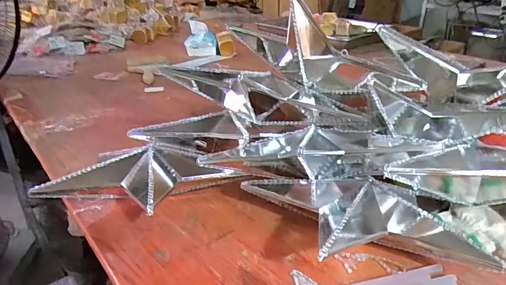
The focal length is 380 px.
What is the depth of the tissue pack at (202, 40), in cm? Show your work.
Opposite edges: (200, 21), (200, 56)
Actual size ≈ 11.1 cm
Size in pixels = 56 - 21 = 35 px
Depth = focal length · actual size / size in pixels = 380 · 11.1 / 35 = 120.5 cm
